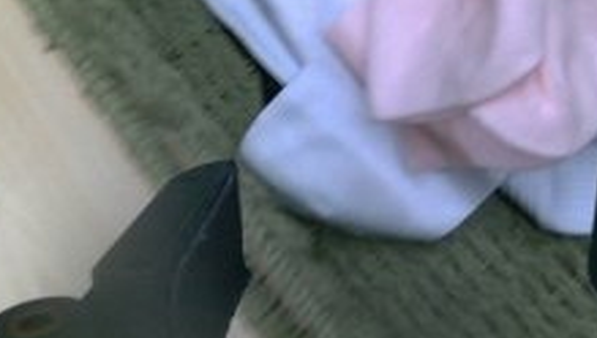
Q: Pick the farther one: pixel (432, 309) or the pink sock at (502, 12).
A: pixel (432, 309)
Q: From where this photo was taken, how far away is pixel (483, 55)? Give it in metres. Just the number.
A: 0.181
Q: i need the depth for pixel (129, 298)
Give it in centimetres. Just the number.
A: 7.0
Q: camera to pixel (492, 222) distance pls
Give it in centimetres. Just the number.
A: 22.3
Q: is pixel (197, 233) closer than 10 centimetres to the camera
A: yes
